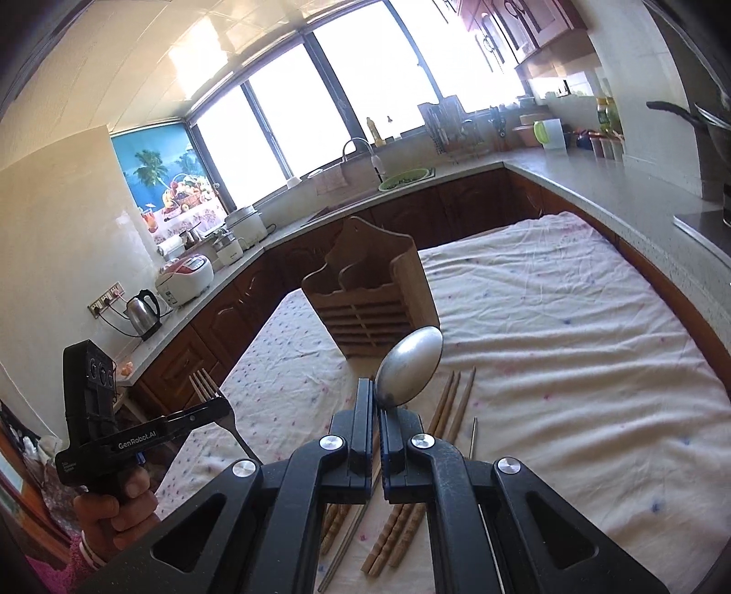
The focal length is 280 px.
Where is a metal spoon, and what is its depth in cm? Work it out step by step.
Pixel: (410, 363)
Endpoints: (376, 399), (441, 334)
Span in pixels = sqrt((441 - 376)**2 + (399 - 334)**2) = 92 px
Physical span ~ 3.7 cm
Distance = focal length * physical span / span in pixels = 280 * 3.7 / 92 = 11.3 cm
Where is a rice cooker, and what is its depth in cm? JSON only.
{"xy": [183, 279], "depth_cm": 115.0}
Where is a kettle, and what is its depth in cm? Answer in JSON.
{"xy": [145, 320], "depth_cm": 110.2}
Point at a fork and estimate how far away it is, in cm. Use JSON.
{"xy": [227, 423], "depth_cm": 21.5}
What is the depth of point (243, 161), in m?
1.988
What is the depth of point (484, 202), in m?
1.194
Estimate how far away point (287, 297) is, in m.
0.762
